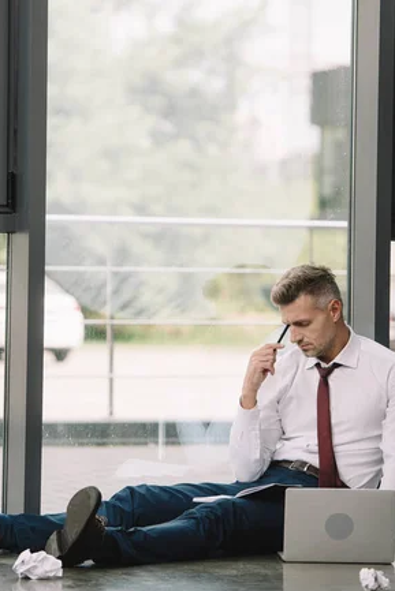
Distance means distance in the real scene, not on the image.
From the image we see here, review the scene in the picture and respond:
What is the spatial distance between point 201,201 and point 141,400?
2.36 feet

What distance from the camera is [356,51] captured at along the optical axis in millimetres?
7092

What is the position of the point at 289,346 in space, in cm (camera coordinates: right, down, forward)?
(31, 17, 686)

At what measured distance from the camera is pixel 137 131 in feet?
22.5

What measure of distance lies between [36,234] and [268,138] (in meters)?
0.98

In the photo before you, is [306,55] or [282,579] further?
[306,55]

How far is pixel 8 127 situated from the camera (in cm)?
666

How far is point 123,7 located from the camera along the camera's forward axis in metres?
6.82

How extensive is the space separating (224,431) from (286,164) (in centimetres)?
96

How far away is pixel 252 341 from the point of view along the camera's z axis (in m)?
7.06

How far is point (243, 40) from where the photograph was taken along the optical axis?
275 inches

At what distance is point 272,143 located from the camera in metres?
7.04

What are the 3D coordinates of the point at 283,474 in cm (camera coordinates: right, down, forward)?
(27, 56, 633)

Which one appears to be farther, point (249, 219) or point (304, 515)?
point (249, 219)

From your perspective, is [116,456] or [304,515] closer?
[304,515]

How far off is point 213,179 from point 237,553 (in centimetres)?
143

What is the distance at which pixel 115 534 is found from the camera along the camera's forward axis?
5.78 meters

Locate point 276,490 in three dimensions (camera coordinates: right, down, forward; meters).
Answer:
(0.24, 0.60, 6.21)

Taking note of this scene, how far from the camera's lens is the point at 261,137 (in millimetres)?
7024

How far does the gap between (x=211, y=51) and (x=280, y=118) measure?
346 mm

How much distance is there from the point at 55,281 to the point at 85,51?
30.9 inches
